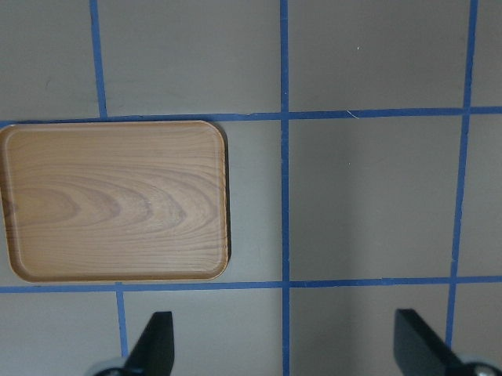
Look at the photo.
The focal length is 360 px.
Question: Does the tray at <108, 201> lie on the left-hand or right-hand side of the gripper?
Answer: From what I can see, left.

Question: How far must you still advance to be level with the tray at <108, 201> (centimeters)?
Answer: 34.7 cm in the pointing direction.

